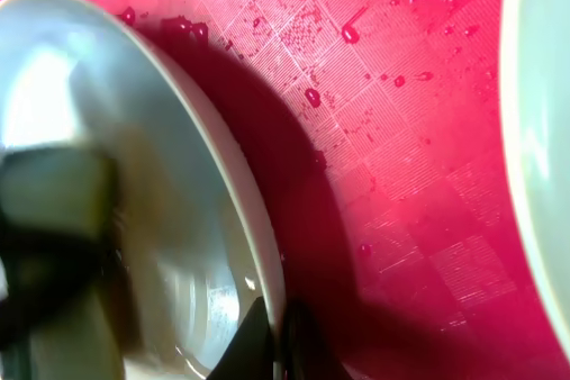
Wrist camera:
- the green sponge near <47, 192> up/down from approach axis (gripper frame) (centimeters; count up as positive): 2.2
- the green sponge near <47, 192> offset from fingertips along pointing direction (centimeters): 2.5
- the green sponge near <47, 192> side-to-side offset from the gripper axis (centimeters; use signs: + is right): -7.0
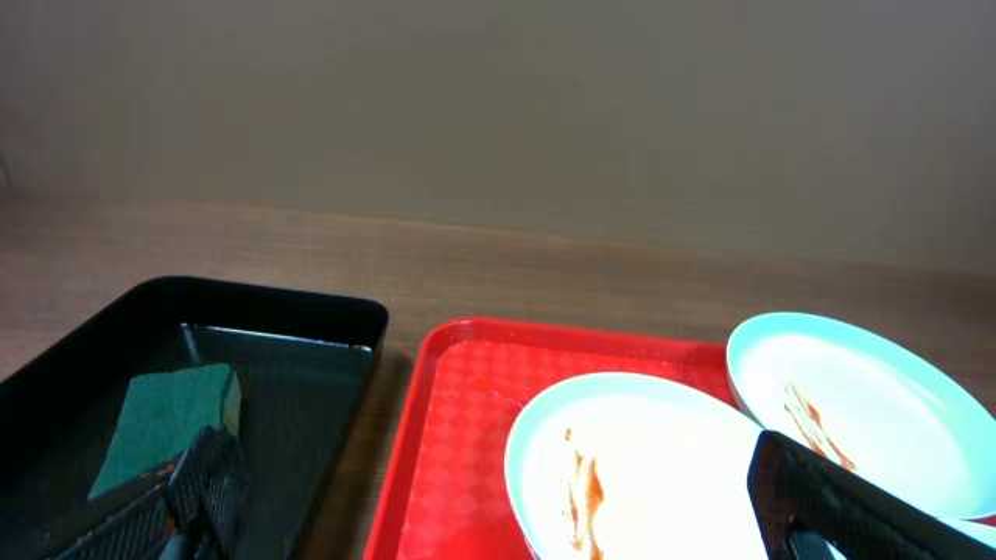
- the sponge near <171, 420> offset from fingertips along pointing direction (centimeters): 13.8
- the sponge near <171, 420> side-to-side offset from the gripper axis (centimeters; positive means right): -17.7
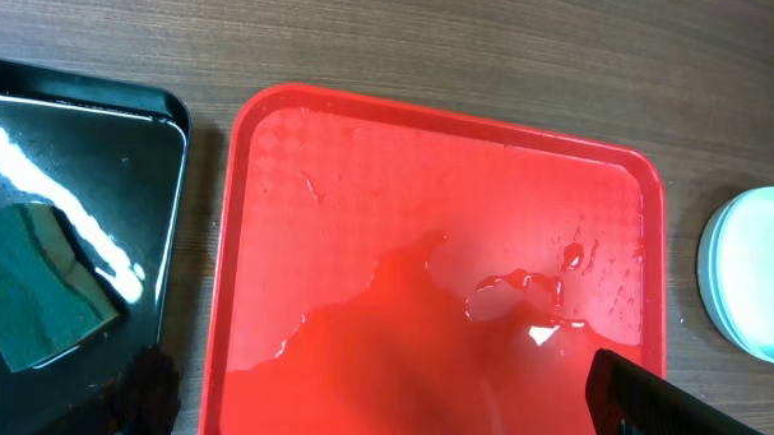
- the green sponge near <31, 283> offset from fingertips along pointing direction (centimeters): 13.4
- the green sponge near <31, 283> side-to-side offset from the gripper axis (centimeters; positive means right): -21.0
